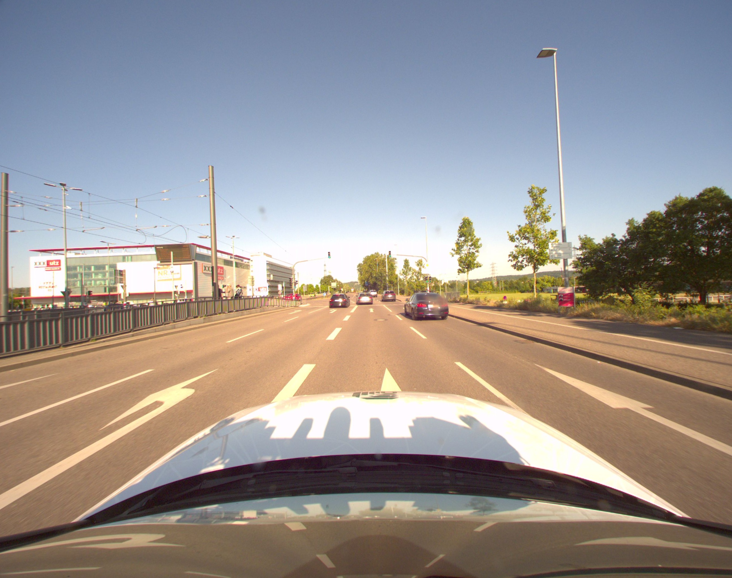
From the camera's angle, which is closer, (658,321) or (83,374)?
(83,374)

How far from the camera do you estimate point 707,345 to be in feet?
19.1

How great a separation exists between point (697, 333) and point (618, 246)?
41.0 metres

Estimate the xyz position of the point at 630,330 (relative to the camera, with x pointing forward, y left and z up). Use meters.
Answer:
(7.95, -7.53, -1.22)

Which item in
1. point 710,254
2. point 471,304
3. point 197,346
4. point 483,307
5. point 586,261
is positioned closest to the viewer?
point 197,346

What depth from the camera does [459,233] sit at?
28602mm

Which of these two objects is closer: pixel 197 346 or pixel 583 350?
pixel 583 350

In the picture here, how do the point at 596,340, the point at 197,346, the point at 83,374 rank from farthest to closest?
the point at 197,346
the point at 596,340
the point at 83,374

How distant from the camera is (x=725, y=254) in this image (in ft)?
90.2

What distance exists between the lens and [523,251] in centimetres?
1639

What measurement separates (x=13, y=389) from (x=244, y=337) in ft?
17.0

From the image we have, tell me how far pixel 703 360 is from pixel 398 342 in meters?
6.08

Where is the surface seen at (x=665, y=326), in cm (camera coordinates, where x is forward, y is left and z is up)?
(806, -867, -115)

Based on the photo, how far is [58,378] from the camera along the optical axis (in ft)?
17.2

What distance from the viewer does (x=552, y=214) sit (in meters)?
16.9

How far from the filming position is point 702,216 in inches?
1162

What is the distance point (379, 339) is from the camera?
879cm

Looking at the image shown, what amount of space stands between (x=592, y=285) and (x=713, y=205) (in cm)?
1437

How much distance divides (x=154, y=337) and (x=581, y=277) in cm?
5198

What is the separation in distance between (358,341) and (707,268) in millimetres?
41775

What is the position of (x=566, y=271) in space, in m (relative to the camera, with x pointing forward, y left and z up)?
(12.49, -8.90, 0.69)

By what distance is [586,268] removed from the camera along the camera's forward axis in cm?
4111

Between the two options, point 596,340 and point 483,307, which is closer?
point 596,340
